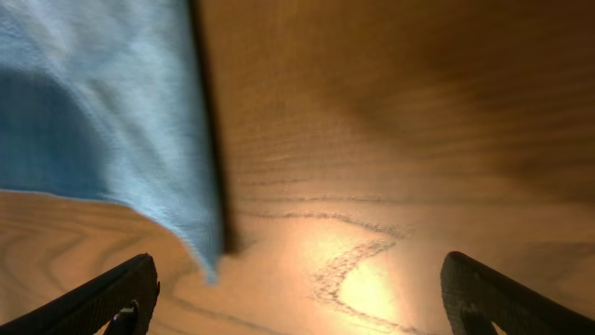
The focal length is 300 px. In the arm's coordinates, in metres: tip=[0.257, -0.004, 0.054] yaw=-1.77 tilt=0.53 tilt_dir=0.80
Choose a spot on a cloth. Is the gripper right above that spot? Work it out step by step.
Cloth: pixel (106, 139)
Where the gripper would land: (353, 216)
Offset right in the picture ≈ -0.197 m
Offset up in the picture ≈ 0.033 m
Picture right, in the arm's axes = (cos(yaw), sin(yaw)) = (cos(-1.77), sin(-1.77)) = (-0.198, -0.980)
Picture up, in the arm's axes = (-sin(yaw), cos(yaw)) = (0.980, -0.198)
Move = offset right · picture right + offset up · picture up = -0.197 · (-0.198, -0.980) + 0.033 · (0.980, -0.198) = (0.071, 0.187) m
New position = tip + move = (0.257, -0.004) + (0.071, 0.187) = (0.328, 0.183) m
Length of the move = √(0.071² + 0.187²) = 0.200 m
Lined up (within 0.02 m)? 0.200 ≥ 0.02, so no
